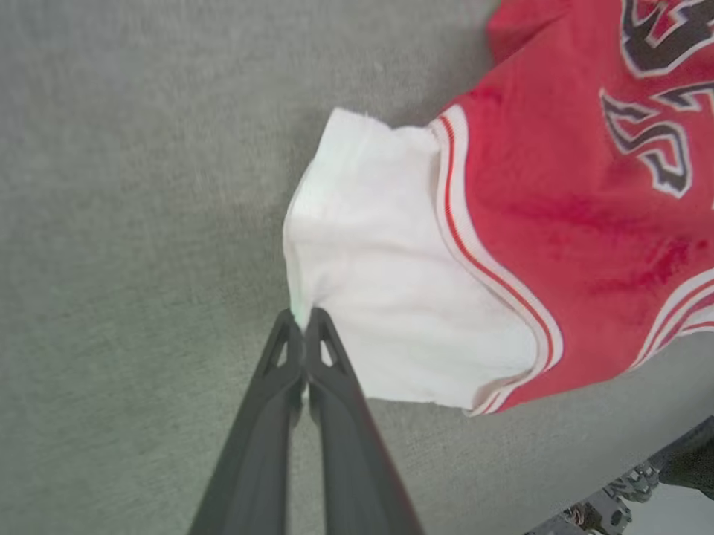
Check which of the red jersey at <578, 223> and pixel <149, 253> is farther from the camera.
The red jersey at <578, 223> is the farther one.
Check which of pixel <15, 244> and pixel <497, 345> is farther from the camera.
Pixel <497, 345> is the farther one.
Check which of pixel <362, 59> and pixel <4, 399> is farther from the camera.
Pixel <362, 59> is the farther one.
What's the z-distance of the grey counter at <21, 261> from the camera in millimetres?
Roughly 118mm from the viewpoint.
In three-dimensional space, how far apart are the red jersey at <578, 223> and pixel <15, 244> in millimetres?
About 232mm apart.
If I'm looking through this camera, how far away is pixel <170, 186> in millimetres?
Somewhere near 139mm.
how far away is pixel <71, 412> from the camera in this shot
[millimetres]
125mm from the camera.
